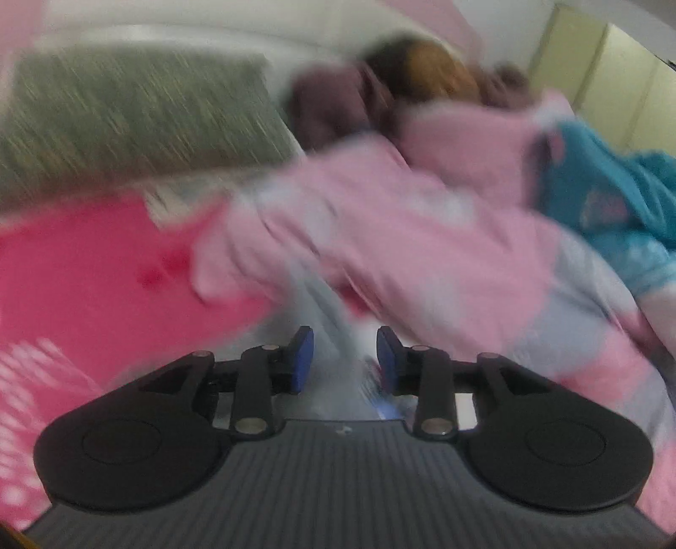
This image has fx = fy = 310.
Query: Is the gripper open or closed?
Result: Open
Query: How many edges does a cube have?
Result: Twelve edges
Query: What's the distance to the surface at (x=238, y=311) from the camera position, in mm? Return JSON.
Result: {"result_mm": 323}
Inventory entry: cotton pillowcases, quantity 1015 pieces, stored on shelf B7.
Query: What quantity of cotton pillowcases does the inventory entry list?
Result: The entry lists 1015 pieces.
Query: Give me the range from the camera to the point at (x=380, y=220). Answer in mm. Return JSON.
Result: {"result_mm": 378}
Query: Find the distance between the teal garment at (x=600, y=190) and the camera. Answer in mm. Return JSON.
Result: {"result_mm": 393}
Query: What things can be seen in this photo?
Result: A gripper, pillows, rumpled bedding, plush-looking items, cabinets
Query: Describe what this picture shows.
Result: A black and grey gripper with blue-tipped fingers faces a bed with a bright pink cover, a green pillow and a heap of pink, grey and teal fabrics.
